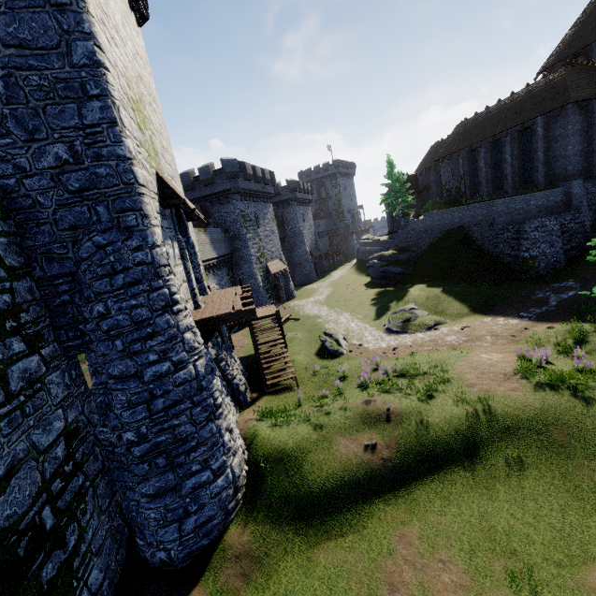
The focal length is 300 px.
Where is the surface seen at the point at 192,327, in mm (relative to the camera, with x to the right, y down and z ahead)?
(-3087, 871, 8739)

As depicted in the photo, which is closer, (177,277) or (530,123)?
(177,277)

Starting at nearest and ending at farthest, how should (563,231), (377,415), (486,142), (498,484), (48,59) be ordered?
(48,59), (498,484), (377,415), (563,231), (486,142)

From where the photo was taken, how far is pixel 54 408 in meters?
7.07

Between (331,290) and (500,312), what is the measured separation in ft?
76.0

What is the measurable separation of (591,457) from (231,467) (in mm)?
10570

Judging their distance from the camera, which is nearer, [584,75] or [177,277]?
[177,277]

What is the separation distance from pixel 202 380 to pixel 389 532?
667cm

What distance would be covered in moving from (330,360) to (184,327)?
12.8 meters

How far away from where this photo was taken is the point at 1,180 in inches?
275

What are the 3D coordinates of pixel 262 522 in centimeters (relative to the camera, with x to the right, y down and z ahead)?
(-101, 639, 853)

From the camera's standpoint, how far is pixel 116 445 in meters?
7.88

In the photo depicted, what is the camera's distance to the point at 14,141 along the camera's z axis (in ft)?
22.7

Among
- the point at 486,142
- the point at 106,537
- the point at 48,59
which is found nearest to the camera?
the point at 48,59

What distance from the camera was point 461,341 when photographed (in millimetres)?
18412

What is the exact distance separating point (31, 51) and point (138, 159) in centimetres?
282

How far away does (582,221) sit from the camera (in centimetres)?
2291

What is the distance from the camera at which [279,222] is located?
49.1 m

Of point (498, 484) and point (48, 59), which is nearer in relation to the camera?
point (48, 59)

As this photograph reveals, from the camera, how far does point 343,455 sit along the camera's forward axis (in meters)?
10.1

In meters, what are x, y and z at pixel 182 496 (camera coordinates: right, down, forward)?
(-3.12, 5.37, 8.11)

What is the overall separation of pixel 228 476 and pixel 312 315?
23.0m

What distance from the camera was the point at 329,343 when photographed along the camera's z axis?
68.0 ft
